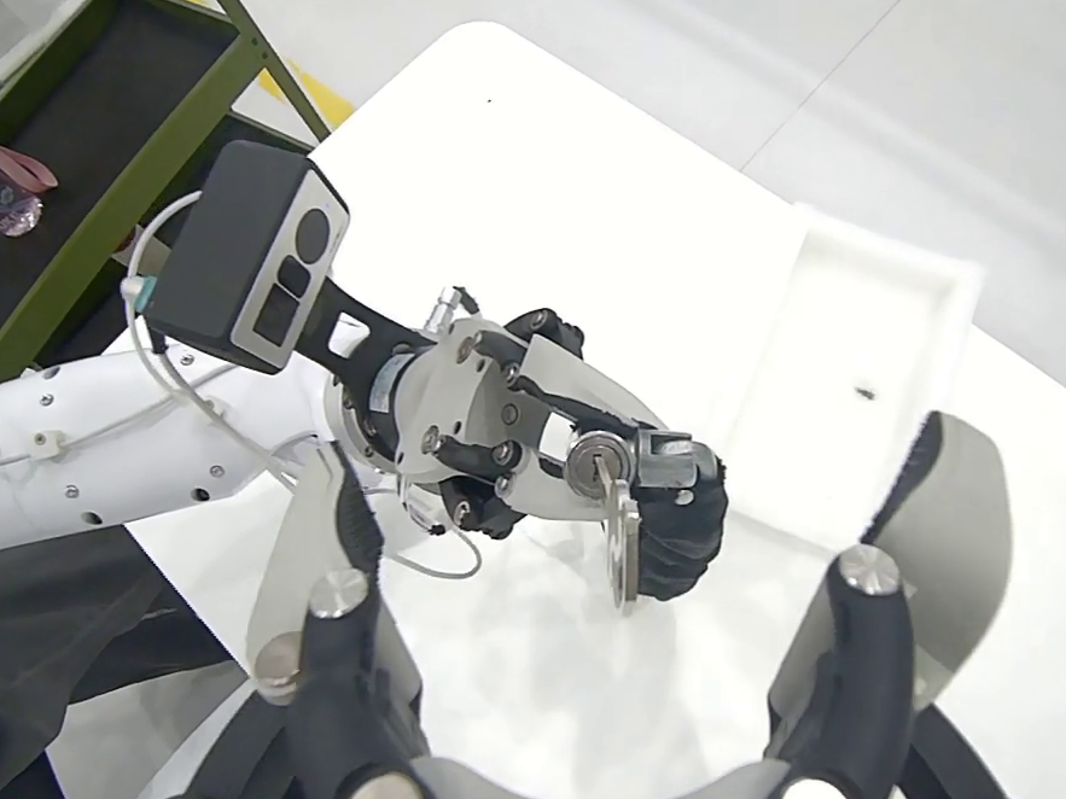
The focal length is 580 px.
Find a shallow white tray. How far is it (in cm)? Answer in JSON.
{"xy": [886, 292], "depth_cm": 47.1}
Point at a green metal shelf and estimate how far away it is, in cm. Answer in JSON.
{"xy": [111, 50], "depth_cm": 87.1}
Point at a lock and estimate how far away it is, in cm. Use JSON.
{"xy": [598, 465], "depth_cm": 19.4}
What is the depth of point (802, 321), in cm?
47.3
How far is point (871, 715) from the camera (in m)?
0.07
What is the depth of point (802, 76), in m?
1.32
